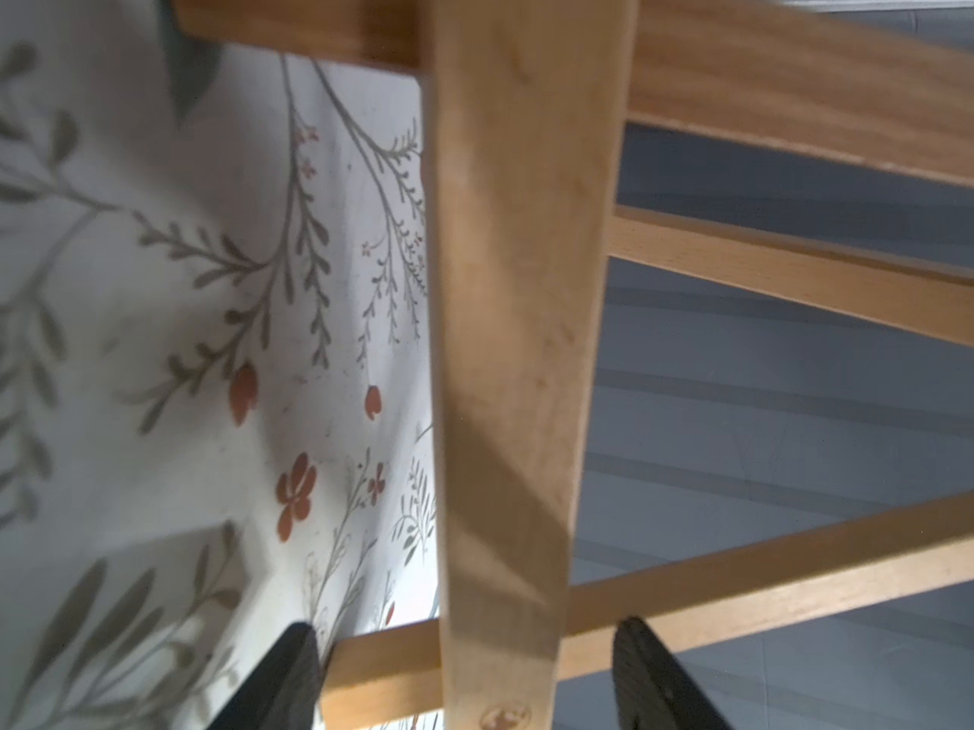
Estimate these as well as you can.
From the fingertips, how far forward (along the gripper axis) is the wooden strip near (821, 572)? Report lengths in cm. roughly 2.6 centimeters
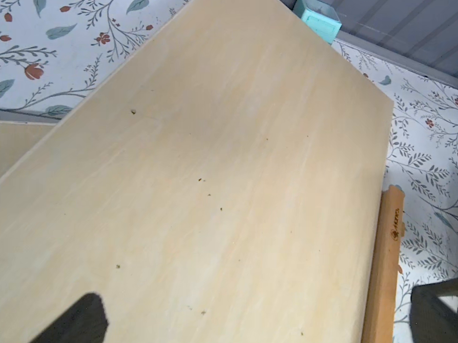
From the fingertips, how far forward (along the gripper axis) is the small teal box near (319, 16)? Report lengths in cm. roughly 39.0 centimeters
